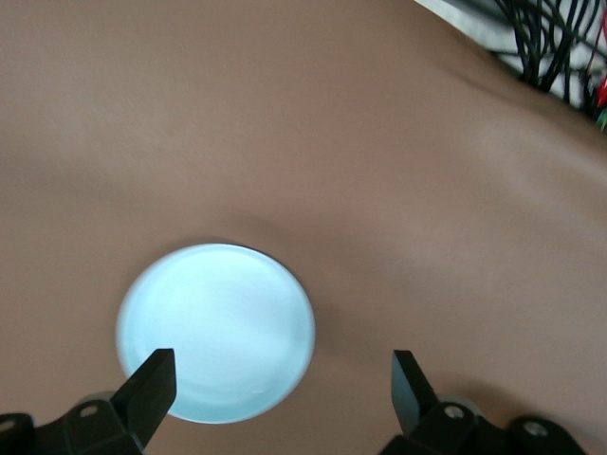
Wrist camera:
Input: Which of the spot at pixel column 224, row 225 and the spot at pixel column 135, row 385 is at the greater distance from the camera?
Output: The spot at pixel column 224, row 225.
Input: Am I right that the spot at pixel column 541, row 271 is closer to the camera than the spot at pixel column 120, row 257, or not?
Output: No.
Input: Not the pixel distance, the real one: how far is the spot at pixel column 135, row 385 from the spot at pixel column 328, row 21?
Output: 36.0 cm.
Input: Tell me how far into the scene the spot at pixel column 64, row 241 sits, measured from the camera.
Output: 34.6 cm.
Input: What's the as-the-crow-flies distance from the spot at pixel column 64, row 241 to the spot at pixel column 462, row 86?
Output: 43.0 cm.
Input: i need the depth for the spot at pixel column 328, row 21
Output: 35.9 cm.
